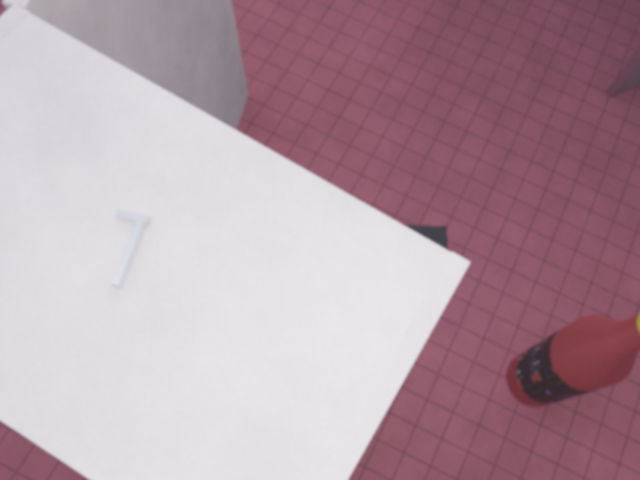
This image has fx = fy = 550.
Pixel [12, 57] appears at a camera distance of 34.6 cm.
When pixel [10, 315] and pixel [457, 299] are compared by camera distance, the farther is pixel [457, 299].
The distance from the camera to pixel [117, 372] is 27.2 cm.
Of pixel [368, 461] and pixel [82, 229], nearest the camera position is pixel [82, 229].
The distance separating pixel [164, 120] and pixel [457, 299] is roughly 53.5 cm.
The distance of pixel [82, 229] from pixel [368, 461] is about 50.2 cm.
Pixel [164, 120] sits 33.1 cm from the camera.
